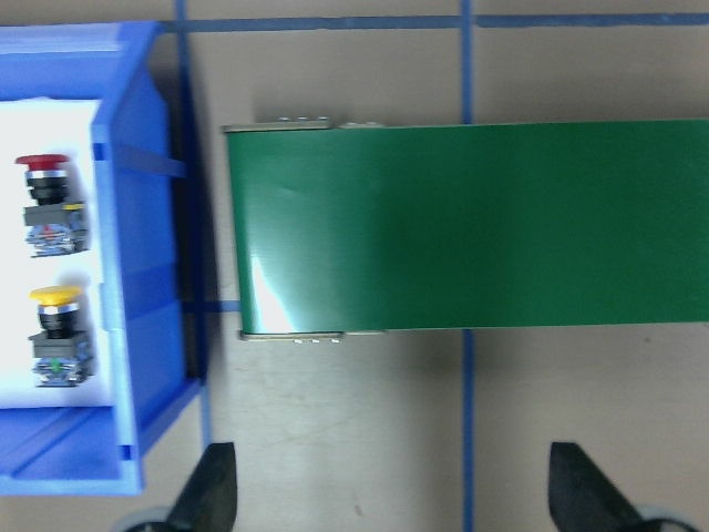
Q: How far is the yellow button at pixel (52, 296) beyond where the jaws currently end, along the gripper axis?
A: Around 9.5 in
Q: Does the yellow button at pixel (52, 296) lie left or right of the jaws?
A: Left
